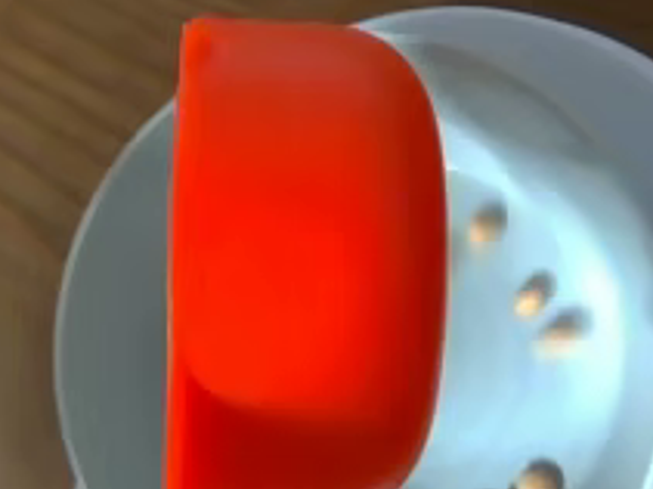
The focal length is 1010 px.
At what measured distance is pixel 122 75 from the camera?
0.311m

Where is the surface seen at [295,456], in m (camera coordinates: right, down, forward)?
(-0.003, 0.020, 0.096)

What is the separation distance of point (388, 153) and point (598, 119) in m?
0.125

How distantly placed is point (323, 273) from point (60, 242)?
232mm

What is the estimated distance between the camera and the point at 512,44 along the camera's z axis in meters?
0.226

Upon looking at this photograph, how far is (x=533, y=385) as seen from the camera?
0.218 metres

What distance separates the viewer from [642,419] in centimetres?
17.3

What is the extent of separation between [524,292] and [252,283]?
0.133 meters

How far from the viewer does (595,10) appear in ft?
0.858

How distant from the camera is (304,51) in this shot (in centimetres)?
10.7

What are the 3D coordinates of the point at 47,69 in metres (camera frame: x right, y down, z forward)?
(-0.091, -0.057, 0.322)

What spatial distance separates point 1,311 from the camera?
12.57 inches

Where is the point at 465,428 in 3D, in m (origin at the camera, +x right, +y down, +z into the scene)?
(0.029, 0.040, 0.224)

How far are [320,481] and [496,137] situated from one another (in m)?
0.112

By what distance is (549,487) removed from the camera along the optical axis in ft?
0.696

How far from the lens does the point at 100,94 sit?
31.4 cm

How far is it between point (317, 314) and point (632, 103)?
5.49 inches
